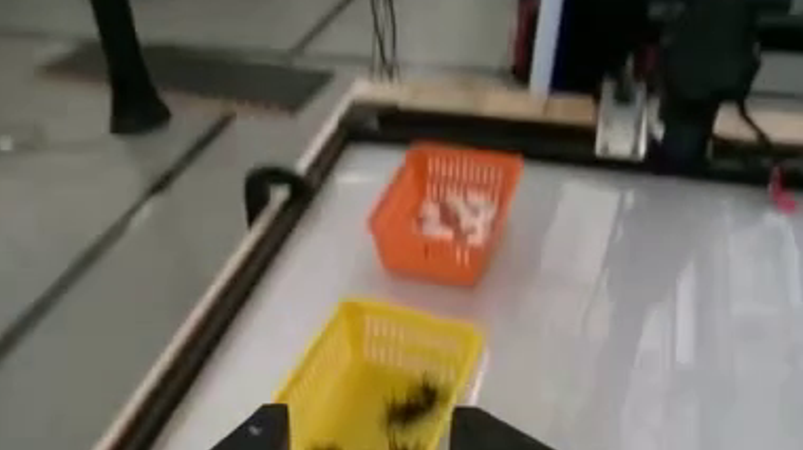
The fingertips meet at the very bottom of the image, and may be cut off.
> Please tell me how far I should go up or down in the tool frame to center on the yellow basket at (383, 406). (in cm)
Down by 18.2 cm
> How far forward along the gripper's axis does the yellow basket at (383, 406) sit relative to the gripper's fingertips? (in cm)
36.3 cm
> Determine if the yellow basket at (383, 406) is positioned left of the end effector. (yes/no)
No
